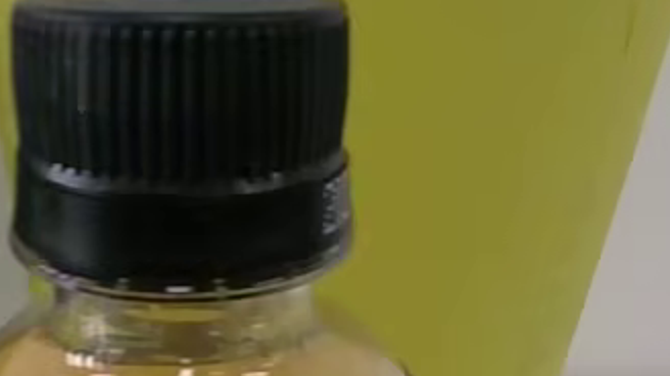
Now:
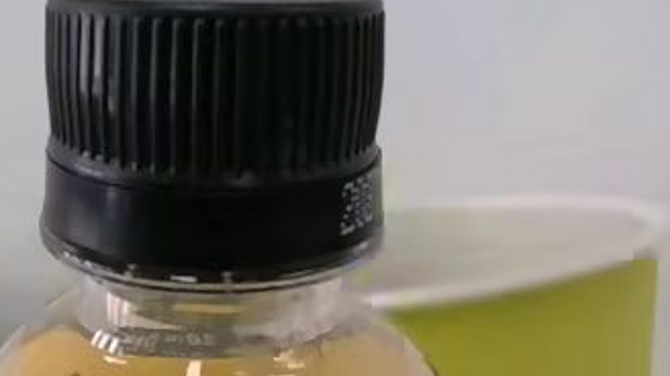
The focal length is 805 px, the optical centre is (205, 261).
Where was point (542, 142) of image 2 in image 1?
out of view
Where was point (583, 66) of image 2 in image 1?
out of view
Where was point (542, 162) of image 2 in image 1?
out of view
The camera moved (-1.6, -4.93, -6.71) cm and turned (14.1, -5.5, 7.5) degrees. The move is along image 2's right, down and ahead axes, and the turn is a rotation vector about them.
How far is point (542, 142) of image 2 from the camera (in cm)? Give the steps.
Match in image 1: out of view, so can't triangulate
Estimated depth ≈ 37.8 cm
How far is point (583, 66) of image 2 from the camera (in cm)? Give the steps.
Match in image 1: out of view, so can't triangulate
Estimated depth ≈ 36.9 cm
